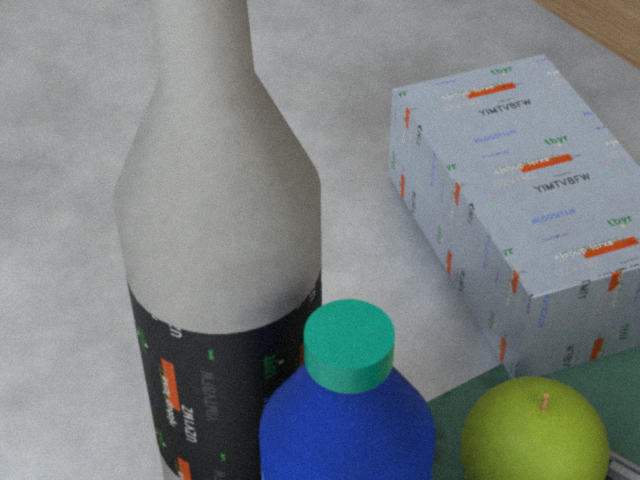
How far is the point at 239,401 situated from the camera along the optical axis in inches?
17.29

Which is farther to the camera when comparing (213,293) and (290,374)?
(290,374)

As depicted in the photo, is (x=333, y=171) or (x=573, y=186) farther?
(x=333, y=171)

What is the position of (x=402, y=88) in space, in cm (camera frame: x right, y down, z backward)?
(4.7, -8.7, -64.4)

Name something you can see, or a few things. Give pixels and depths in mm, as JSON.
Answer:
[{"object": "box", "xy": [524, 210], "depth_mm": 573}]

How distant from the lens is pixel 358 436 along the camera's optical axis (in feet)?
1.24

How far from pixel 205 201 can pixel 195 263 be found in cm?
2.3

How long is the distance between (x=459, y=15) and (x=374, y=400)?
496 millimetres

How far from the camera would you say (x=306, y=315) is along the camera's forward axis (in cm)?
42.9

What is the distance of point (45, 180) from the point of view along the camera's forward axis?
2.268 feet

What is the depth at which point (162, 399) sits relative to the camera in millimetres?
456

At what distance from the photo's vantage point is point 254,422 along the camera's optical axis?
1.480 ft

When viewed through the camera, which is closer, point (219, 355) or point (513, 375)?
point (219, 355)

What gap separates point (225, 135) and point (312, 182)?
0.05 m

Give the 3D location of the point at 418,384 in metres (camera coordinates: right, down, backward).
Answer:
(0.051, 0.075, -0.580)

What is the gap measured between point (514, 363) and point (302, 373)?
0.21 meters

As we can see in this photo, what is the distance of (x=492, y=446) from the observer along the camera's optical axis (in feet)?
1.61

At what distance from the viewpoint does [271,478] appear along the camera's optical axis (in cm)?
40.1
